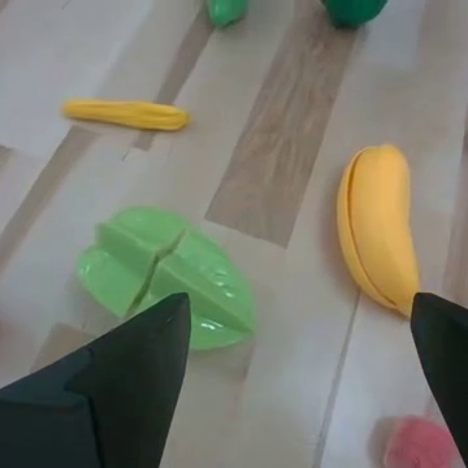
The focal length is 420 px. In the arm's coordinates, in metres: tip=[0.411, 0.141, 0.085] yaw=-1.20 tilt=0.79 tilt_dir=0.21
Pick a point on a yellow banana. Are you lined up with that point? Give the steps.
Yellow banana: at (375, 187)
Spot straight below the gripper: (251, 362)
Offset right in the image ≈ 0.057 m
Offset up in the image ≈ 0.081 m
Image right, in the arm's axes = (cos(yaw), sin(yaw)) = (cos(-1.20), sin(-1.20)) = (0.362, -0.932)
Image up, in the arm's axes = (-sin(yaw), cos(yaw)) = (0.932, 0.362)
Move = offset right * image right + offset up * image up = 0.057 * (0.362, -0.932) + 0.081 * (0.932, 0.362) = (0.096, -0.024) m
Target = tip + move = (0.411, 0.141) + (0.096, -0.024) = (0.507, 0.117) m
Length of the move = sqrt(0.096^2 + (-0.024)^2) = 0.099 m
Lined up (within 0.02 m)? 0.099 >= 0.02, so no
